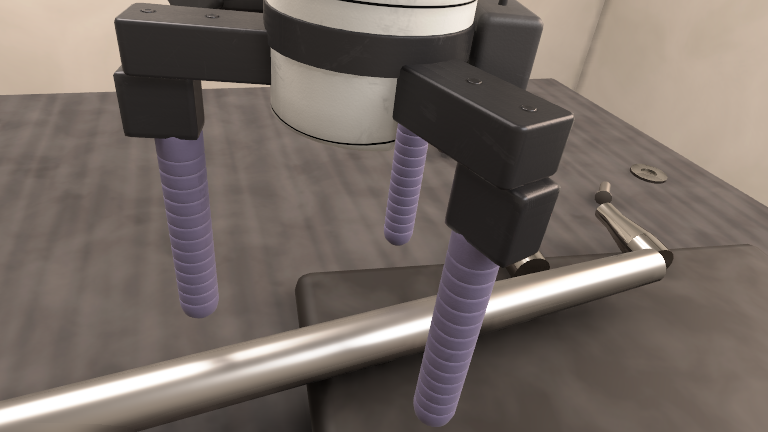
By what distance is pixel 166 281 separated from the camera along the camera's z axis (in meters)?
0.345

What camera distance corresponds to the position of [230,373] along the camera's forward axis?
9.36 inches

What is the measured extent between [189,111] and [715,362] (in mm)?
320

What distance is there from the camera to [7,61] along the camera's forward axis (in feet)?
5.638

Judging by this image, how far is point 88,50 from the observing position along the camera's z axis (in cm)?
178.5

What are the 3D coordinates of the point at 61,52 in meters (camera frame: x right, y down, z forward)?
(-1.101, -0.558, 1.760)

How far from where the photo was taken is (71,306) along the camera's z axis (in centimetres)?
31.8

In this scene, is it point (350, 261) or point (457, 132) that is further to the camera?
point (350, 261)

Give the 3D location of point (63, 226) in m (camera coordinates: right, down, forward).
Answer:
(-0.236, 0.008, 0.380)

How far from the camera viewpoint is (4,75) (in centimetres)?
173.8

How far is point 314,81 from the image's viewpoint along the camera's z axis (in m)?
0.154

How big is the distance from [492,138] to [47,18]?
203.0 cm

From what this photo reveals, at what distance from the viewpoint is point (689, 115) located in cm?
210.3

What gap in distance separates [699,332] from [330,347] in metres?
0.240

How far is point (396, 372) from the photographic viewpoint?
277 mm

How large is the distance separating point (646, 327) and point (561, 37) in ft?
7.960

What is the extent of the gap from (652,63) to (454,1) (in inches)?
96.67

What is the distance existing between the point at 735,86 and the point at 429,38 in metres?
2.235

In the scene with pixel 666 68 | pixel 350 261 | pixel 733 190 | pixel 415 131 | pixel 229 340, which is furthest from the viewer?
pixel 666 68

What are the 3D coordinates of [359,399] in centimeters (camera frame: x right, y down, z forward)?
(-1.2, 9.3, 26.0)

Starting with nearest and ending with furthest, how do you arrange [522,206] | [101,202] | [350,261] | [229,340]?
1. [522,206]
2. [229,340]
3. [350,261]
4. [101,202]

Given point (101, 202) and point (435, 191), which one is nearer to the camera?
point (101, 202)

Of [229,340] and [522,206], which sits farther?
[229,340]
